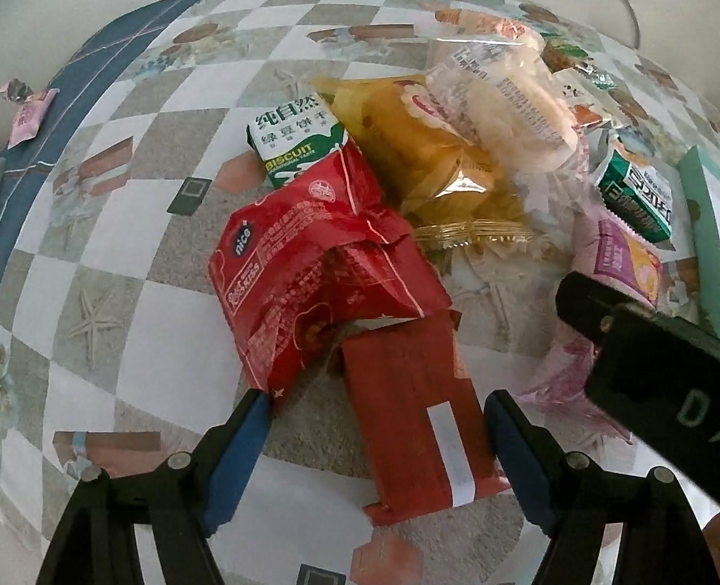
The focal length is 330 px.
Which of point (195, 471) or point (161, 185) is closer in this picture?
point (195, 471)

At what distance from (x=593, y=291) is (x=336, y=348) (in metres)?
0.099

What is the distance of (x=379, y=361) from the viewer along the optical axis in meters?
0.106

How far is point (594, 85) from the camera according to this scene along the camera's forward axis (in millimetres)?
161

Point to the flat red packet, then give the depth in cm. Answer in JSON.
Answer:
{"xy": [417, 422], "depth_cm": 9.9}

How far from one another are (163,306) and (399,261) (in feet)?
0.377

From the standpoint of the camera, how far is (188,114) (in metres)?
0.184

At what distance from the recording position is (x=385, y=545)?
0.106 metres

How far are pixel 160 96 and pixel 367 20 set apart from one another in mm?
186

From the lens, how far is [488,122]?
0.114 m

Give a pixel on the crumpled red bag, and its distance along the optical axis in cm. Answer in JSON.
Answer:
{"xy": [312, 281], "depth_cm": 10.1}

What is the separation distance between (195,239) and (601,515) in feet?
0.614

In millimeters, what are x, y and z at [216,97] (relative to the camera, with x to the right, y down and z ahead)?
(-102, -137, 188)

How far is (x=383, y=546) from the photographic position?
10.5cm

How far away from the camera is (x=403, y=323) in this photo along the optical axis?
0.111 m

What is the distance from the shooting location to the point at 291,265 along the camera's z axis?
100mm

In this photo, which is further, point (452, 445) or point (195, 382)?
point (195, 382)

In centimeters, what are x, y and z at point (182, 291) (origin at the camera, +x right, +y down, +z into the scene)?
(-8.5, -0.1, 14.3)

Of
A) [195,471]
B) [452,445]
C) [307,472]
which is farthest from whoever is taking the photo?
[307,472]
